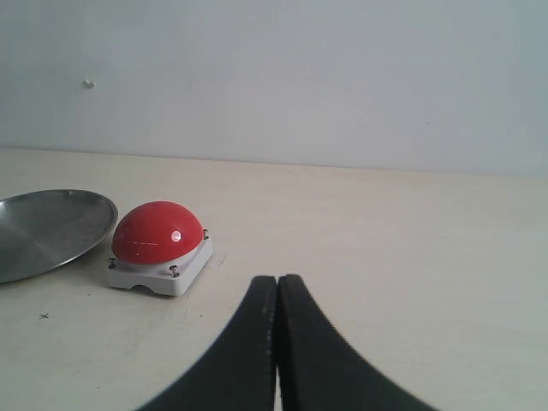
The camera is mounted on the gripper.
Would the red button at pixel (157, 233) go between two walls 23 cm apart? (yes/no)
yes
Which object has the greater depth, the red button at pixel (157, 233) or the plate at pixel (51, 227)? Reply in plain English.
Of the red button at pixel (157, 233) and the plate at pixel (51, 227), the more remote from the camera is the plate.
